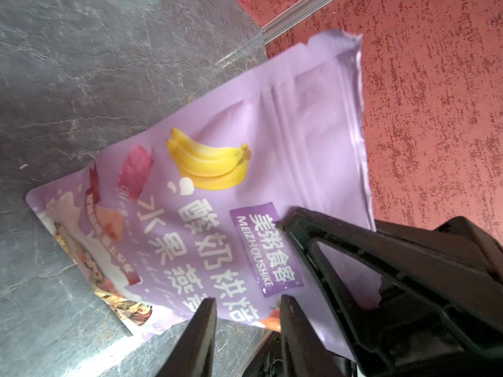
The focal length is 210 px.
1. How far must the jaws travel forward to reach the level of the soft lilac-purple plastic pouch @ [243, 195]?
1) 0.015 meters 2) 0.007 meters 3) 0.032 meters 4) 0.066 meters
3)
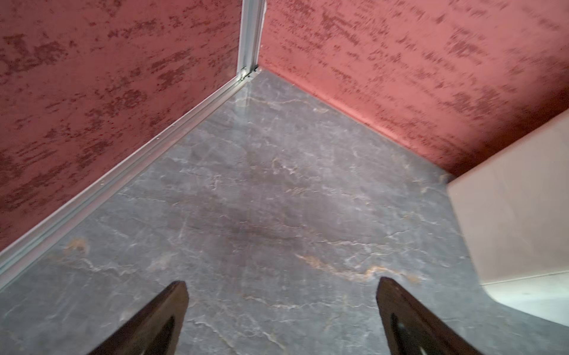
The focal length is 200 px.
2. How far must the jaws travel forward to reach the level of the white foam drawer box @ [507, 215]?
1) 0.329 meters 2) 0.162 meters
2)
